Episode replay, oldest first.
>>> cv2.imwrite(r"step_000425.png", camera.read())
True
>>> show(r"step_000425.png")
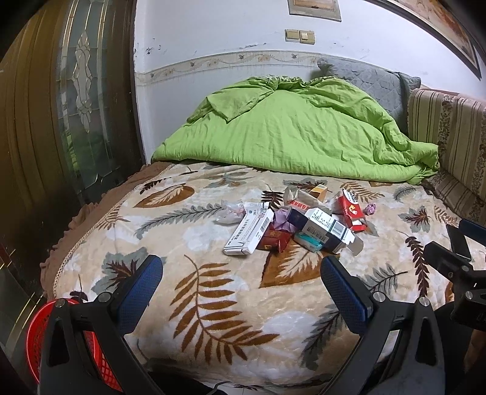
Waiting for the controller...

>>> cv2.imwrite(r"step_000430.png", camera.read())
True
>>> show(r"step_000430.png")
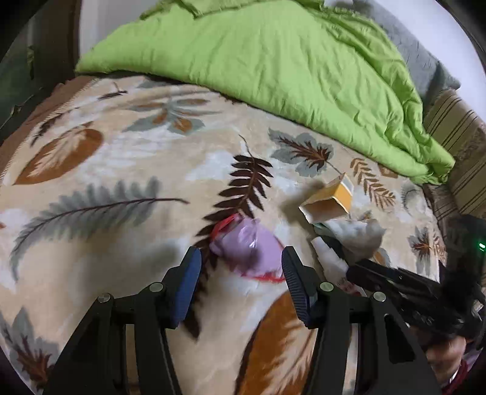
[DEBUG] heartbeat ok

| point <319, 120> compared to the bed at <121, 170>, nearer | the bed at <121, 170> |
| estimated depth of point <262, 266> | 15.4 cm |
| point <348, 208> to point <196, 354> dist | 20.4 cm |
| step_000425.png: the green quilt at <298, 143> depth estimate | 66.2 cm |
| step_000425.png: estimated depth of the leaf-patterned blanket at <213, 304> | 22.4 cm |
